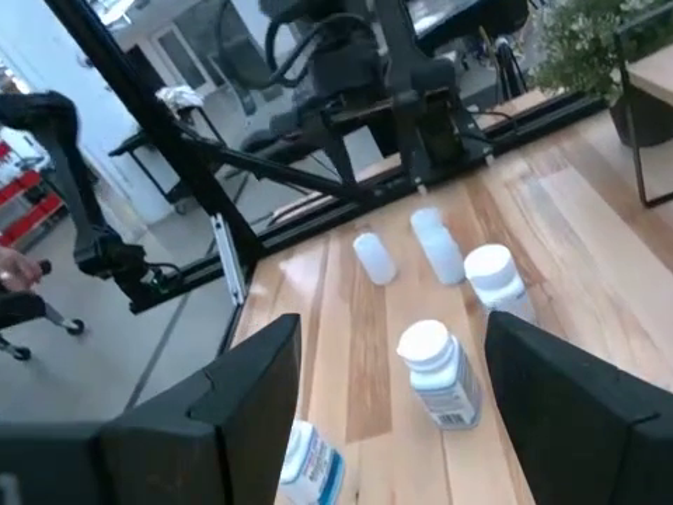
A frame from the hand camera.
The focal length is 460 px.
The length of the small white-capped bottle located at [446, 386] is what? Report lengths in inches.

3.7

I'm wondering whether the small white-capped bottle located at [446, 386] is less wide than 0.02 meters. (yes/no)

no

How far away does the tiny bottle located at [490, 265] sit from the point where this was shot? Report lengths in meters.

0.375

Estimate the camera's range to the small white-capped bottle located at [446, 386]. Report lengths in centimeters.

33.8

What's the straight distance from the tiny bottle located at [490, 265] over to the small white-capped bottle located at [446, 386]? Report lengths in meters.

0.106

